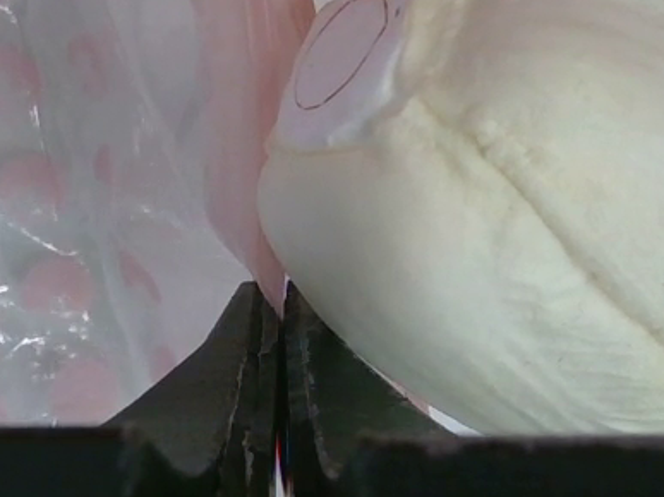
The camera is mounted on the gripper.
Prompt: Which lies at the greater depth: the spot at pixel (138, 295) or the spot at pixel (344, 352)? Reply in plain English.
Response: The spot at pixel (138, 295) lies farther out.

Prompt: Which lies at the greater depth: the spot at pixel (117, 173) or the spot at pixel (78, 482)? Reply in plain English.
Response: The spot at pixel (117, 173) lies farther out.

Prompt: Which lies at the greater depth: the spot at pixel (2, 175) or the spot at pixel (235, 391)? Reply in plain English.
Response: The spot at pixel (2, 175) lies farther out.

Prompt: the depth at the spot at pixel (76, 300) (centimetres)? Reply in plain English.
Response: Around 28 cm.

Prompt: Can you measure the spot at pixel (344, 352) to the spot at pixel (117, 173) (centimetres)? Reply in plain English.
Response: About 20 cm apart.

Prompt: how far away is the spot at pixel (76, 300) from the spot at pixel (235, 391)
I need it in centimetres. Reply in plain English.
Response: About 21 cm apart.

